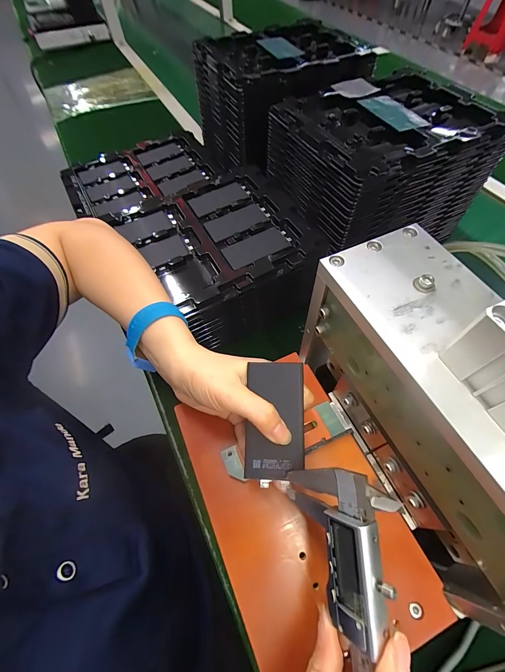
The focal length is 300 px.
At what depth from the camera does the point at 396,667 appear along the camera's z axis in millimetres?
139

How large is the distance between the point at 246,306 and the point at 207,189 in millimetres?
209

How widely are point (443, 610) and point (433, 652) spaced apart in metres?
0.112

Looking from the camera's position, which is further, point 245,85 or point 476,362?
point 245,85

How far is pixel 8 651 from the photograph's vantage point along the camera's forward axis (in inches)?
6.50

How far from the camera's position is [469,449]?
0.141 meters

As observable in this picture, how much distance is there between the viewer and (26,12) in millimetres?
1269

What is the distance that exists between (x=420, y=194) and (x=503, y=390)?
0.363 meters

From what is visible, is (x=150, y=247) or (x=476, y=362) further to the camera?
(x=150, y=247)

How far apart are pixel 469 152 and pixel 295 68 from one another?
0.307 meters

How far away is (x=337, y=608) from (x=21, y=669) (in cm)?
17.8

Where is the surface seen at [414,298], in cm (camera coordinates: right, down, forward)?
(9.7, -2.3, 17.8)

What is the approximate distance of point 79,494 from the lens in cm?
22.3

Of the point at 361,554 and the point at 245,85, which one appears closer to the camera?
the point at 361,554

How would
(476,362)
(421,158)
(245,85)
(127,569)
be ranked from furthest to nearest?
(245,85)
(421,158)
(127,569)
(476,362)

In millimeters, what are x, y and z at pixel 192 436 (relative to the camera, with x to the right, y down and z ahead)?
(-56, 95, 279)

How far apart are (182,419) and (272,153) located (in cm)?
43.1

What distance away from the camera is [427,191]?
0.404 m

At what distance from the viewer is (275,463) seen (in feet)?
0.717

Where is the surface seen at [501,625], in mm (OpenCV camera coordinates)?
(139, 162, 167)

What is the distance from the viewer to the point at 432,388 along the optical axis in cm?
15.4

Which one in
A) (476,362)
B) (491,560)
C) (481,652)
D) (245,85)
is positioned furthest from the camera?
(245,85)

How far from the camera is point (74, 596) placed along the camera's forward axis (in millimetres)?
199
